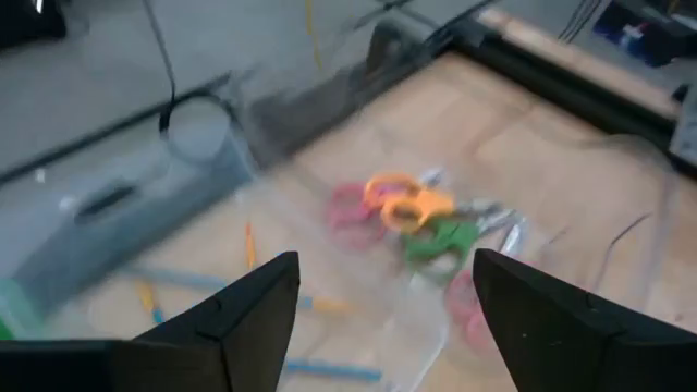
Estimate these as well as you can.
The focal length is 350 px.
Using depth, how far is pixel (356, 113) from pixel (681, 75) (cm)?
I get 291.3 centimeters.

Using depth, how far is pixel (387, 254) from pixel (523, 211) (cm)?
I get 14.1 centimeters.

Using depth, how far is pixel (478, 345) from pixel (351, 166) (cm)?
I get 18.0 centimeters.

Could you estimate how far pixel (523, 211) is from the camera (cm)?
Depth: 32.1 centimeters.

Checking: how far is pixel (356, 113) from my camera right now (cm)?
About 36.8 centimeters.

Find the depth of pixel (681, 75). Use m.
Its depth is about 2.247 meters.

